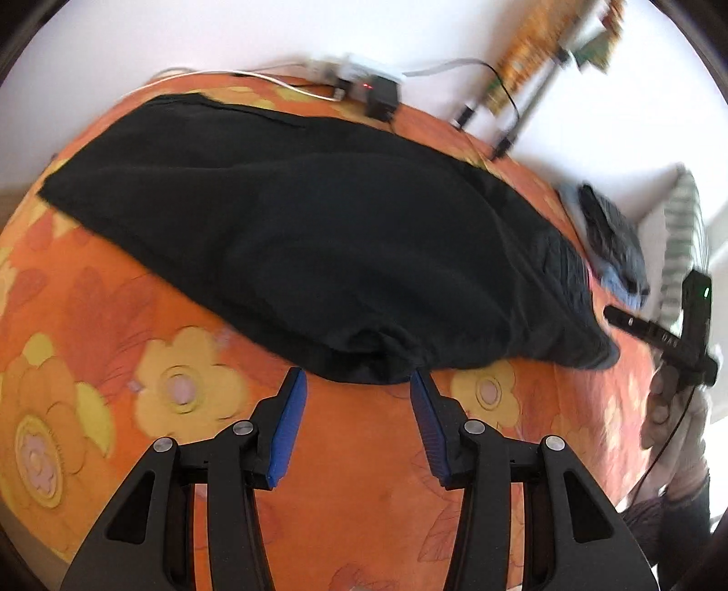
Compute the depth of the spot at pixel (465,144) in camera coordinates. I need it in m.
0.398 m.

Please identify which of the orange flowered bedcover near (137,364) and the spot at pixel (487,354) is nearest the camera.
The orange flowered bedcover near (137,364).

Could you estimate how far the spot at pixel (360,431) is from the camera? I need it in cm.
14.3 cm.

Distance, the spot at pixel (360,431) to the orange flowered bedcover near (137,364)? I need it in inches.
5.2 in.

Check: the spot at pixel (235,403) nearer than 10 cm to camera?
No.

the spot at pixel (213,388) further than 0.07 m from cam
Yes.

